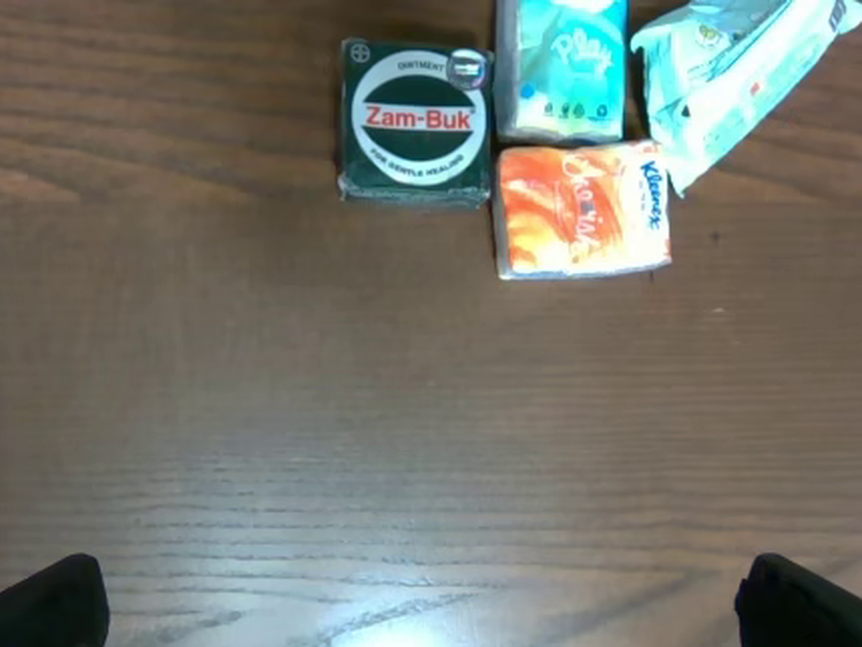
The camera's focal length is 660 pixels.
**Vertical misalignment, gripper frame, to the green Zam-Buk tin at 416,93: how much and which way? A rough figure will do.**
In the tool frame, the green Zam-Buk tin at 416,93's up/down displacement from the approach line is 5 centimeters up.

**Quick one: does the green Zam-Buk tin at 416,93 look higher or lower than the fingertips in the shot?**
The green Zam-Buk tin at 416,93 is higher in the shot.

